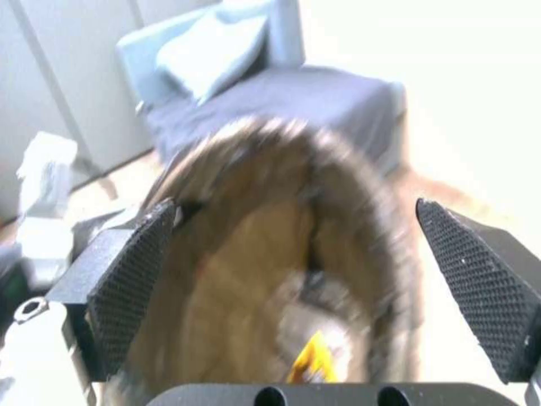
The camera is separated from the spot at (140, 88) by 64.2in.
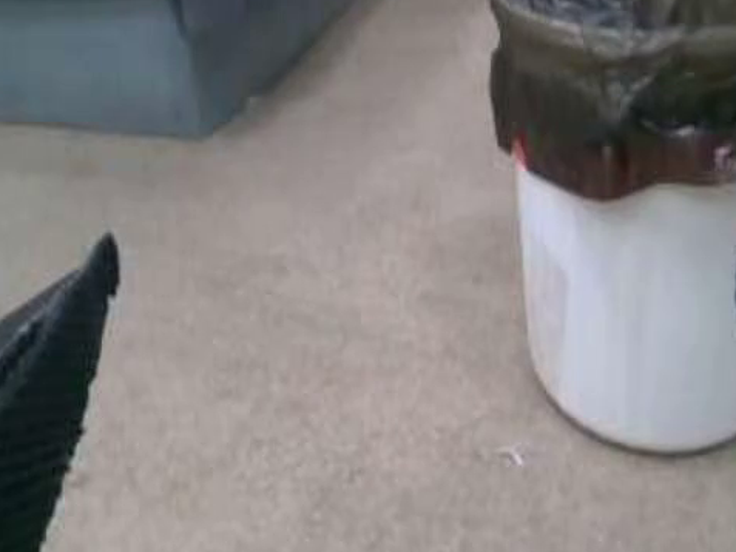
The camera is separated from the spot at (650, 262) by 19.0in.
